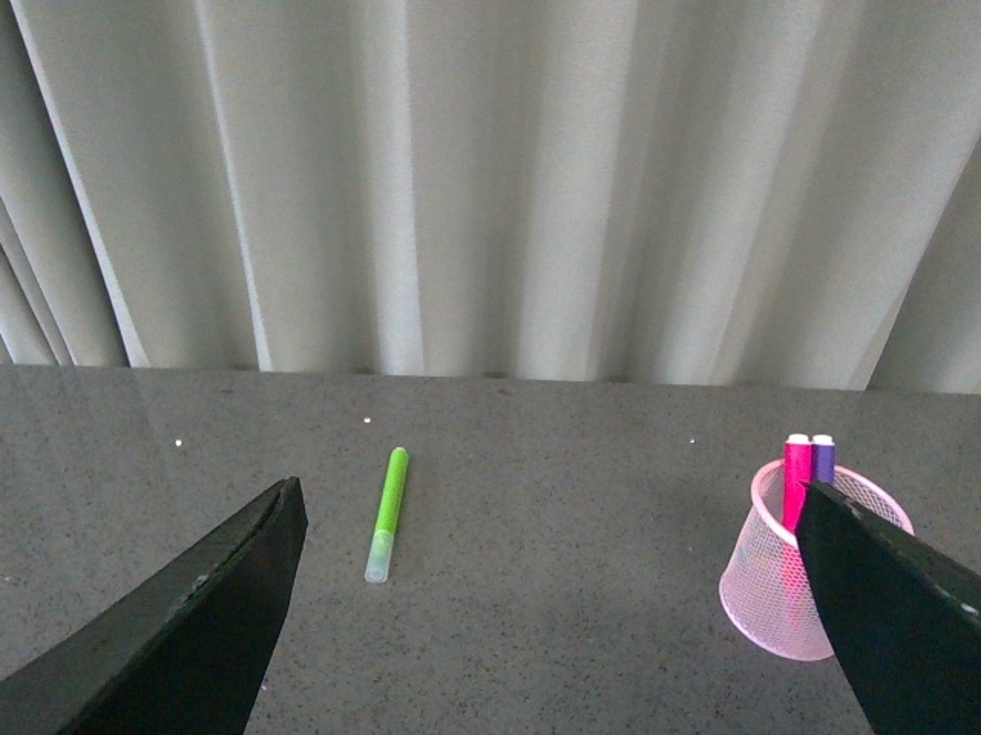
| the purple pen located at column 822, row 444 horizontal side vs hand | Right. |
| Gripper-view vertical move to the green marker located at column 376, row 573 | Down. |
| side offset from the gripper to the green marker located at column 376, row 573 | Left 0.088 m. |
| gripper approach offset of the green marker located at column 376, row 573 | 0.225 m. |
